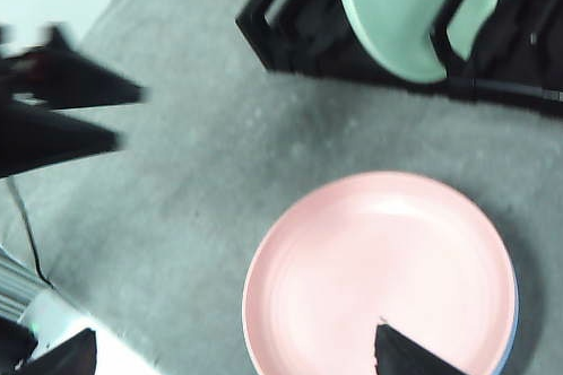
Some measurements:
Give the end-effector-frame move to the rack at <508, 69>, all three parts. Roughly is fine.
23 cm to the right, then 4 cm up, then 34 cm forward.
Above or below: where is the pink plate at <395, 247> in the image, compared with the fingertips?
Above.
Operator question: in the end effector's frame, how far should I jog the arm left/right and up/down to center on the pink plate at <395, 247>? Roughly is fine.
13 cm to the right, then 10 cm down.
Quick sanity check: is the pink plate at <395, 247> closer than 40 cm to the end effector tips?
Yes.
